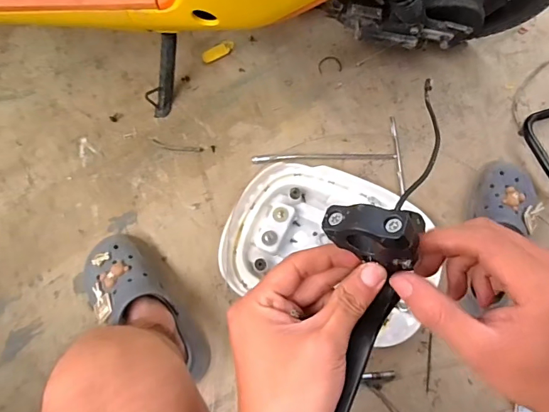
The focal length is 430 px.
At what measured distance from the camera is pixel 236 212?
0.769m

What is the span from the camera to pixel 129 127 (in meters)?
0.872

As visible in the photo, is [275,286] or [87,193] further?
[87,193]

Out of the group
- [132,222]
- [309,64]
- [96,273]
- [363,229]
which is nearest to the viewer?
[363,229]

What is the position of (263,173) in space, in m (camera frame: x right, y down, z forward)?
(-0.016, -0.062, 0.789)

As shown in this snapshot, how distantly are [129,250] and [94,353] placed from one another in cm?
44.9

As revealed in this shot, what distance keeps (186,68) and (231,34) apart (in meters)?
0.124

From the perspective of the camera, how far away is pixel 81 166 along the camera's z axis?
2.790 ft

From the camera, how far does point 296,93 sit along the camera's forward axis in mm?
879

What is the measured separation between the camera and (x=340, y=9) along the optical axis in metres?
0.681

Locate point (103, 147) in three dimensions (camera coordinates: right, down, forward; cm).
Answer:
(-32.2, -11.5, 86.1)

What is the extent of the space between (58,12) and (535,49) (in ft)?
3.012

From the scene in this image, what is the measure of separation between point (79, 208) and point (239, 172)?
29.0 centimetres

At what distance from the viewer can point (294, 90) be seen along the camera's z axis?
34.69 inches

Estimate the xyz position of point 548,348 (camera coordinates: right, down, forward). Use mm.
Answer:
(141, 73, 211)

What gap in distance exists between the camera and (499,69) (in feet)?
2.794

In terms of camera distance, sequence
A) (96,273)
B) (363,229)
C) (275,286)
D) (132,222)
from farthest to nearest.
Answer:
(132,222), (96,273), (275,286), (363,229)

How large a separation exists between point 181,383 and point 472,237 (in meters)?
0.220

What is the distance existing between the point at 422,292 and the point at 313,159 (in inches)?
23.72

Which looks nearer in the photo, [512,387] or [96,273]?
[512,387]

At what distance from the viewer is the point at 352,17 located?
68.6cm

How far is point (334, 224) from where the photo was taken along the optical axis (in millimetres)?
244

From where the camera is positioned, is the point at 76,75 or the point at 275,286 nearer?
the point at 275,286
